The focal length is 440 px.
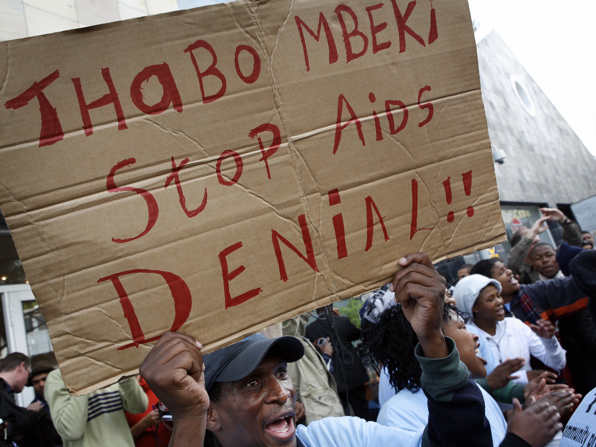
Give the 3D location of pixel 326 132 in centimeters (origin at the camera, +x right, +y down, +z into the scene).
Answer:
(9, -29, 143)

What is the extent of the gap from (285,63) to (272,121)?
195 mm

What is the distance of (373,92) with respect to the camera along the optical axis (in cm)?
148

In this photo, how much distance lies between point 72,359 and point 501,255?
9757mm

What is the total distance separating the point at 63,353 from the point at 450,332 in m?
1.80

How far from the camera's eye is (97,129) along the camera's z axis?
1264 millimetres

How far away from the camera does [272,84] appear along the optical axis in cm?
140

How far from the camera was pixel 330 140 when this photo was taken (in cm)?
143

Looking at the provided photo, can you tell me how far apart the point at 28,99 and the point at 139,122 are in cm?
29

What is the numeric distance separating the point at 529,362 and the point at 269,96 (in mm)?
2800

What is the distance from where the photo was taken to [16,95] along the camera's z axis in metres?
1.21

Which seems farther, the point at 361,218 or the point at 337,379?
the point at 337,379

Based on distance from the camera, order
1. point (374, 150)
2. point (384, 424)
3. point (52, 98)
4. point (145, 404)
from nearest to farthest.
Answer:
point (52, 98) < point (374, 150) < point (384, 424) < point (145, 404)

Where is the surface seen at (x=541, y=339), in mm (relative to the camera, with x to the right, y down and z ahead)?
(1792, 850, 3200)

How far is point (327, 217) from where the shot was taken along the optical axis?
1422mm

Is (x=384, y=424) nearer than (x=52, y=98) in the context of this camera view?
No

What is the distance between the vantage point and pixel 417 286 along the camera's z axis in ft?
4.67

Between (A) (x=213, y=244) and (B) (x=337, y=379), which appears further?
(B) (x=337, y=379)

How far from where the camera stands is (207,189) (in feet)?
4.35

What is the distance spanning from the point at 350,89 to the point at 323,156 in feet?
0.81

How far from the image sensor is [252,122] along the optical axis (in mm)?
1368

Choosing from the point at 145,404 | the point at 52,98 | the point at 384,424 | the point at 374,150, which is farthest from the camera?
the point at 145,404

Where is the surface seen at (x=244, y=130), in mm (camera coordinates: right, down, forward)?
(-164, -287, 1362)
